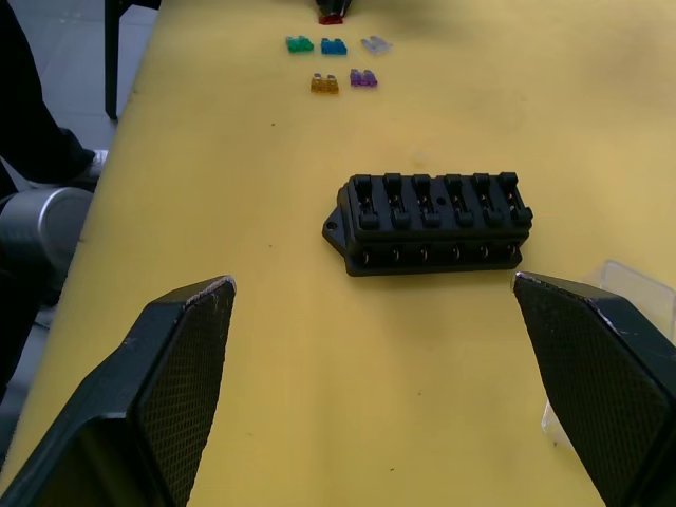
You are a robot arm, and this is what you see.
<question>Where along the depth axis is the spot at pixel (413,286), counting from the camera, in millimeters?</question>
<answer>210</answer>
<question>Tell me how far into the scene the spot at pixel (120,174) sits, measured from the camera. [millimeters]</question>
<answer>229</answer>
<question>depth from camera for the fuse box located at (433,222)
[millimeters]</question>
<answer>187</answer>
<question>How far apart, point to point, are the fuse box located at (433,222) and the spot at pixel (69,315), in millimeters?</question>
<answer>171</answer>
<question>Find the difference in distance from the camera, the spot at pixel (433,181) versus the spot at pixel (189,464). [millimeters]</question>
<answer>133</answer>
